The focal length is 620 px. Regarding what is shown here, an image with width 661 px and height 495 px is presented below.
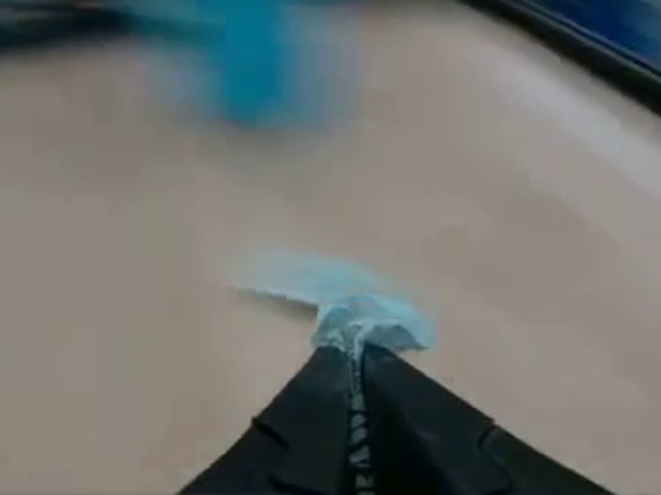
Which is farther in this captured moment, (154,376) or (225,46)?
(225,46)

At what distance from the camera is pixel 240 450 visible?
0.218ft

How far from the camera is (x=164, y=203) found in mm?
353

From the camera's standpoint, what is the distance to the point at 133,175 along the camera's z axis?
0.380 m

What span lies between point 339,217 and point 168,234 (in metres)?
0.094

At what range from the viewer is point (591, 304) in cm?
28.1

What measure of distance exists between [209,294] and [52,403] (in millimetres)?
85

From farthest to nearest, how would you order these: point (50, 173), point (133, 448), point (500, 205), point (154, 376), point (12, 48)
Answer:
point (12, 48) → point (50, 173) → point (500, 205) → point (154, 376) → point (133, 448)

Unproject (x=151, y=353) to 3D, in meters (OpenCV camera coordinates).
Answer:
(-0.077, 0.046, 0.257)

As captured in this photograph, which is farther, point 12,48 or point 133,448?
point 12,48

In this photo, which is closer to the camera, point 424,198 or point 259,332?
point 259,332

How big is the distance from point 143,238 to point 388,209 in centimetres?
13.5

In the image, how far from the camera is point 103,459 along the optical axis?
214 millimetres

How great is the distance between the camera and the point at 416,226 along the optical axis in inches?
13.08

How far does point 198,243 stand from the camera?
32.1 cm

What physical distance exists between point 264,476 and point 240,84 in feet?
1.167

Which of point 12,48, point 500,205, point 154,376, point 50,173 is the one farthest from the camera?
point 12,48

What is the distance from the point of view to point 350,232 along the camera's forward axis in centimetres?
32.8

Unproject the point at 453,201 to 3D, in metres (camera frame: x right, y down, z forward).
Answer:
(0.068, -0.025, 0.351)

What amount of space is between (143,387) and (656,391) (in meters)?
0.200

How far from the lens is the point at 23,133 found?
1.418 ft

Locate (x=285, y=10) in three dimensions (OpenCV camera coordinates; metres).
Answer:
(-0.028, -0.143, 0.372)

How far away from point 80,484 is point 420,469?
17.7cm
